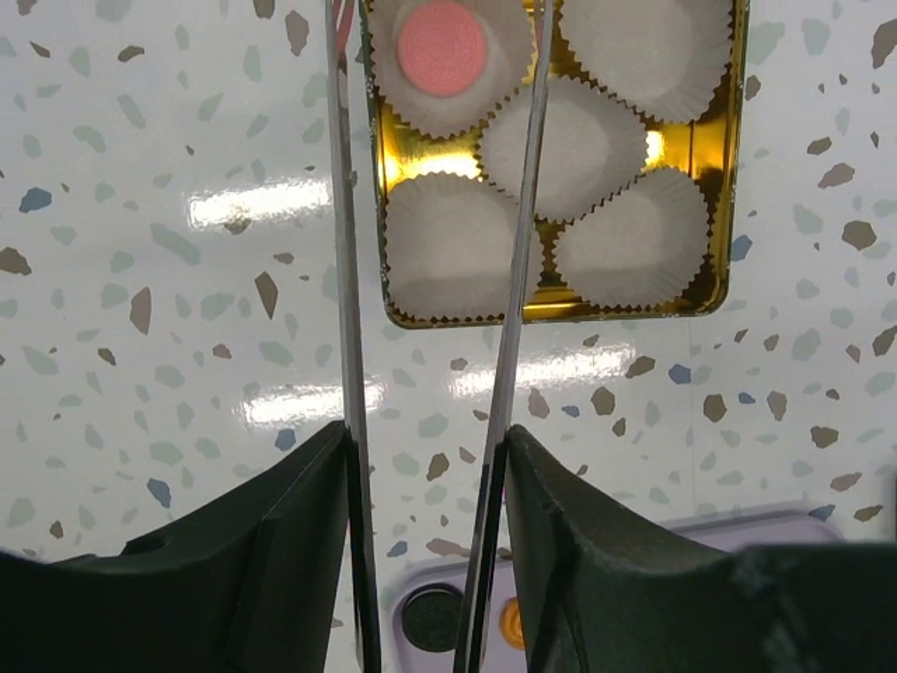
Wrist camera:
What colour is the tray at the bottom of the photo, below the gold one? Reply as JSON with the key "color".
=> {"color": "purple"}
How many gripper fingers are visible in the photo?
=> Two fingers
On which side, left or right, of the fingers is the gold tin at pixel (729, 168)? Answer in JSON.
=> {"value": "right"}
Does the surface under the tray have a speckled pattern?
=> Yes, the surface is white with scattered coloured specks.
Distance from the end of the fingers to the white paper cup at pixel (408, 105), please. Use centimetres. Answer in JSON.
=> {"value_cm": 18.5}
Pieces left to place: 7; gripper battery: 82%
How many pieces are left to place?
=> There are 7 pieces left to place.
